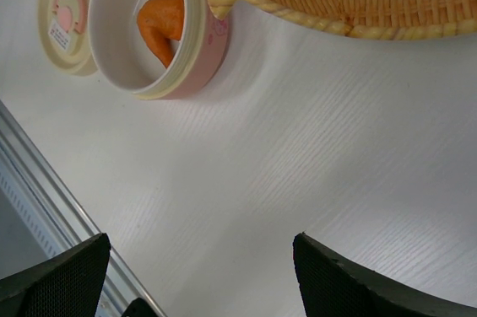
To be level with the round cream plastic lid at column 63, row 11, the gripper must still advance twelve inches.
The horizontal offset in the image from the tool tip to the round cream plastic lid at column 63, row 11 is six inches left.
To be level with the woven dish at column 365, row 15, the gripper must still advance five inches.
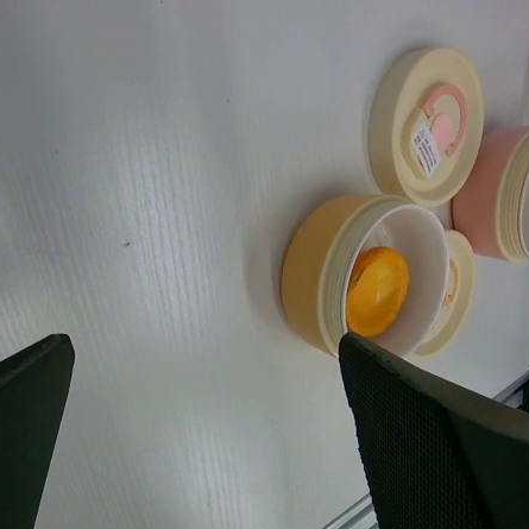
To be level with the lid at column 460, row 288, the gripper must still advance seven inches.
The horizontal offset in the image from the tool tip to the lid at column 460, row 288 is nine inches right.
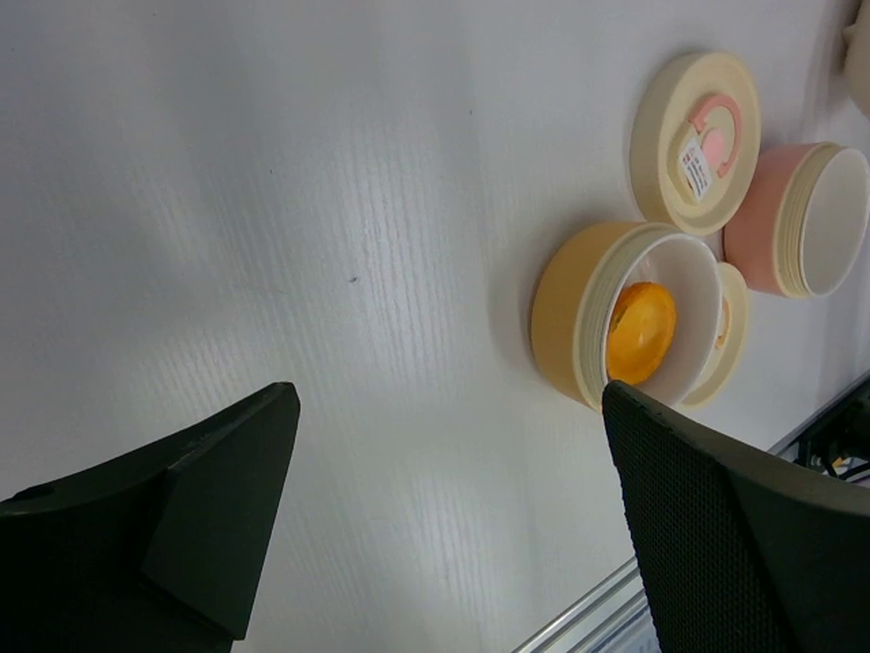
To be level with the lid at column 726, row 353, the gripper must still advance seven inches.
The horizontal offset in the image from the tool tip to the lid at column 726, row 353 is nine inches right.
